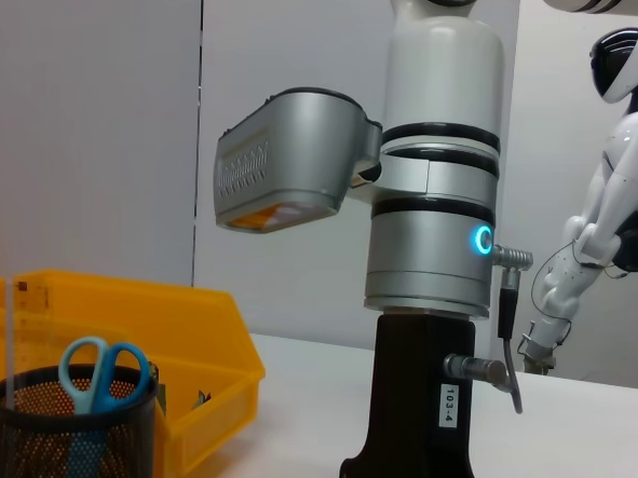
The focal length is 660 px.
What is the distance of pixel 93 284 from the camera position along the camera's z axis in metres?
0.553

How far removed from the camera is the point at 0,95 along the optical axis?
55.9 cm

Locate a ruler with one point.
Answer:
(14,330)

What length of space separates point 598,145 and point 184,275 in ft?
6.174

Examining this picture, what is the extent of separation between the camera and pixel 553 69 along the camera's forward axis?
234.0 centimetres

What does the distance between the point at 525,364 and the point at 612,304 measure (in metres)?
0.596

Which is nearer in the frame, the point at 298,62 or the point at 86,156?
the point at 86,156

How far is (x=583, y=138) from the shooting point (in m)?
2.334

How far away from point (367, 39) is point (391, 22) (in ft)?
0.111

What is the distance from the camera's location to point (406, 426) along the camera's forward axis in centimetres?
32.6

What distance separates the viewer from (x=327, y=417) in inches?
23.22

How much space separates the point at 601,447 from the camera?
1.838ft

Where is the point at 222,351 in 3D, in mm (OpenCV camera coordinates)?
(-75, 88, 513)

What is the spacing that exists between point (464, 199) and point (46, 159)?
440 mm

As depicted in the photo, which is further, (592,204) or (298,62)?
(592,204)

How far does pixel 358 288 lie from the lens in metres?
0.833

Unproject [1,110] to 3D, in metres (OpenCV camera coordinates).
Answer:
(-0.270, -0.110, 0.562)

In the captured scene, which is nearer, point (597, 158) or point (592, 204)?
point (592, 204)
